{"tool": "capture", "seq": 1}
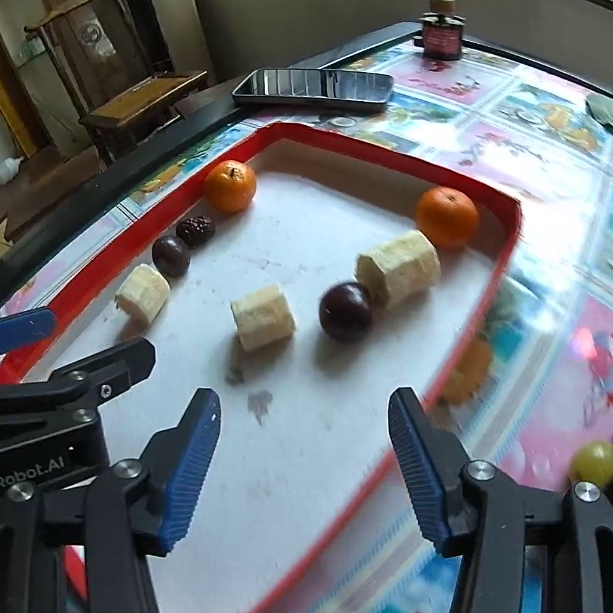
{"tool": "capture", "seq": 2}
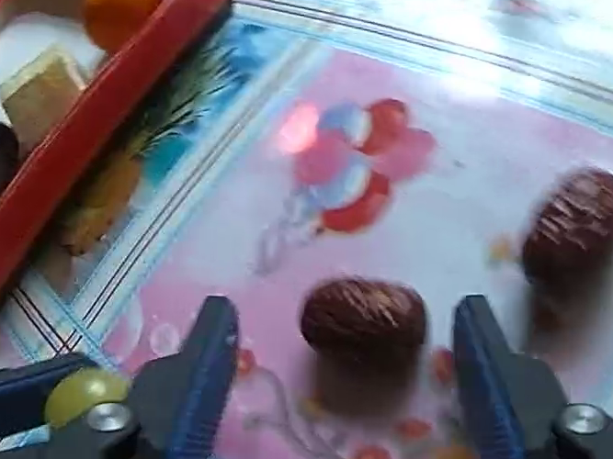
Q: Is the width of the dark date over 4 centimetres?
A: No.
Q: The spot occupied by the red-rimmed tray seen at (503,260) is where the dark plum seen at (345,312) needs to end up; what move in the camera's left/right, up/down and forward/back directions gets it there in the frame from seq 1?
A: Right by 8.6 centimetres / up by 2.7 centimetres / forward by 0.5 centimetres.
